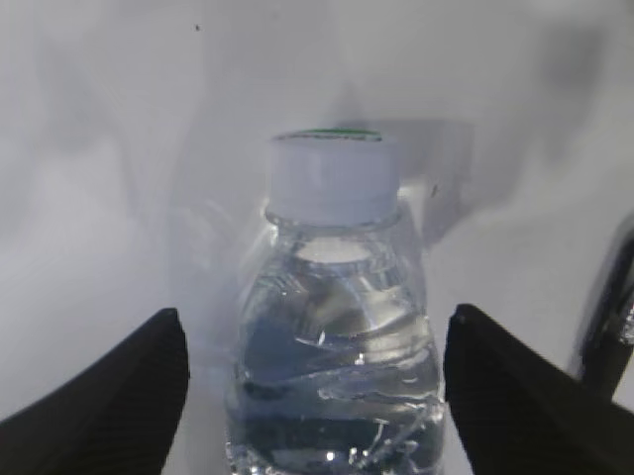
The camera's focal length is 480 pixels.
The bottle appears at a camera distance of 15.6 cm.
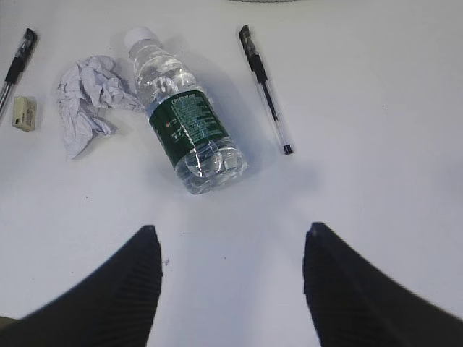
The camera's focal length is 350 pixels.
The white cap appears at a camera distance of 35.5 cm.
